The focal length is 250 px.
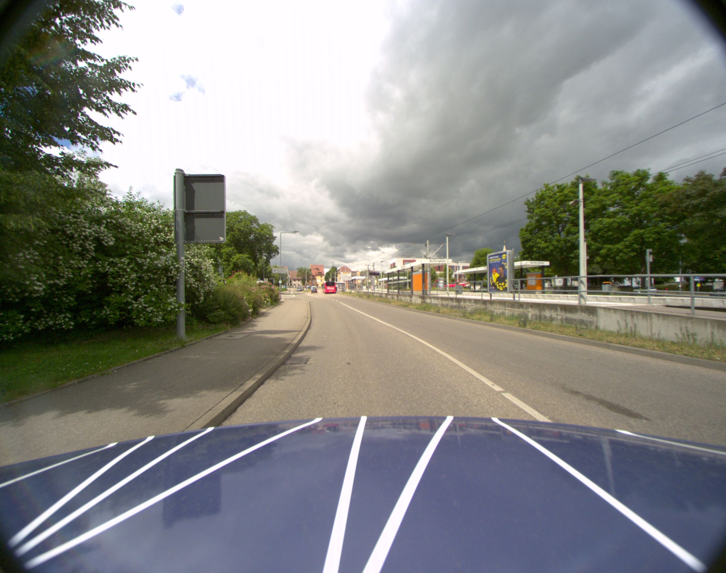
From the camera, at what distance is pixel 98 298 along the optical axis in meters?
6.73

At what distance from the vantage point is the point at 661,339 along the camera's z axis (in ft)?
19.3

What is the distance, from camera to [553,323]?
8.40 meters

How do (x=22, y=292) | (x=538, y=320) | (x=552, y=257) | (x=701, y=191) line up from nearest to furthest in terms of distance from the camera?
(x=22, y=292) → (x=538, y=320) → (x=701, y=191) → (x=552, y=257)

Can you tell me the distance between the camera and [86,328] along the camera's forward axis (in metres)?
6.63

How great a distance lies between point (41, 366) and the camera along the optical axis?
16.2 feet

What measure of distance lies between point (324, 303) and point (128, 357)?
66.4ft

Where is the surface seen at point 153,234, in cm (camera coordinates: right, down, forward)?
(-619, -161, 748)

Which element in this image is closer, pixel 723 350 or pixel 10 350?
pixel 723 350

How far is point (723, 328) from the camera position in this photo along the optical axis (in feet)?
16.5

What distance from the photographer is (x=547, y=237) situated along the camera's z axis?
91.7ft

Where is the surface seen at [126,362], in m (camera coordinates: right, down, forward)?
(-4.85, 1.49, 5.19)

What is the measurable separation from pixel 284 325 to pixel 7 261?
7.37 meters

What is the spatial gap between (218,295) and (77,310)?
3408mm

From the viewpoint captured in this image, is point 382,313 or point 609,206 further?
point 609,206

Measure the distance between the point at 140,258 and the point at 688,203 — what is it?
28.0 m

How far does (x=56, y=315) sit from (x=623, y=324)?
13.9 meters

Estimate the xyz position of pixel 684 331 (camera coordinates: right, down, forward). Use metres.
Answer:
(7.00, 0.93, 5.58)

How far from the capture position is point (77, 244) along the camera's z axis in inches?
216

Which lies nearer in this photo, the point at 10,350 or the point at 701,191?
the point at 10,350

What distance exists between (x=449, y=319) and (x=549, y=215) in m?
23.7

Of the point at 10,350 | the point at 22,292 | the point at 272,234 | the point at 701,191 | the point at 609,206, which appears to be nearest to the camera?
the point at 22,292

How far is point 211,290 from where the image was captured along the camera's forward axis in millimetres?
9068
